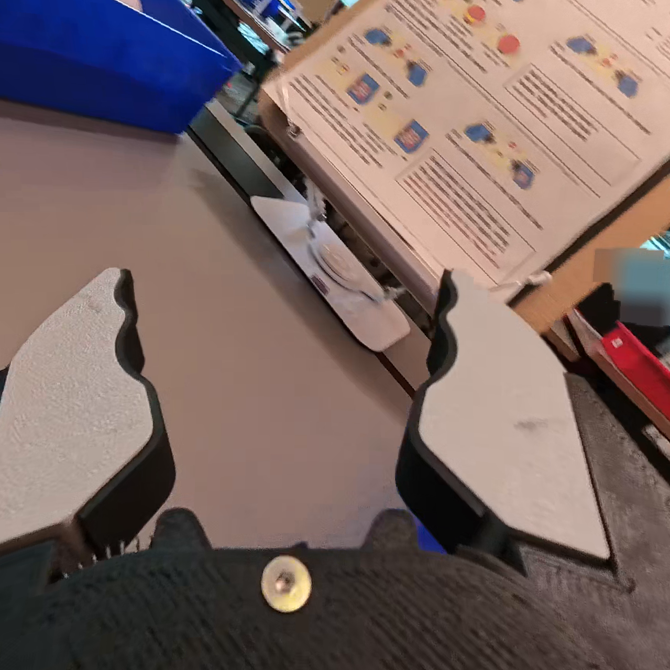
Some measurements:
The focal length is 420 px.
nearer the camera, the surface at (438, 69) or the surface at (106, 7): The surface at (106, 7).
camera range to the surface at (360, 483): 30.1 centimeters.
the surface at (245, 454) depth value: 24.0 centimeters.
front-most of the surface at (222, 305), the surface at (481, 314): The surface at (481, 314).
